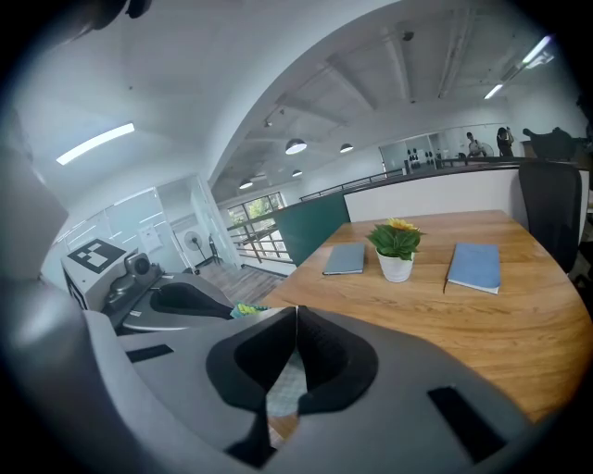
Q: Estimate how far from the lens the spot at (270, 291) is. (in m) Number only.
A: 1.90
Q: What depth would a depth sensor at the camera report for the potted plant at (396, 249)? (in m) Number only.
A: 0.30
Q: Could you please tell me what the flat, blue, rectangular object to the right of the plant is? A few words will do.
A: A blue notebook
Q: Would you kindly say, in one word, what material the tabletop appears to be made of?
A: Wood
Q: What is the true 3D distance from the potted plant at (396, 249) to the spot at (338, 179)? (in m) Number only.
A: 5.62
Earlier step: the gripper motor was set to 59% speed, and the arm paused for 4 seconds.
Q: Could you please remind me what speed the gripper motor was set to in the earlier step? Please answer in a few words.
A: 59% speed
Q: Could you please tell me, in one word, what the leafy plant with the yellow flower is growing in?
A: Pot
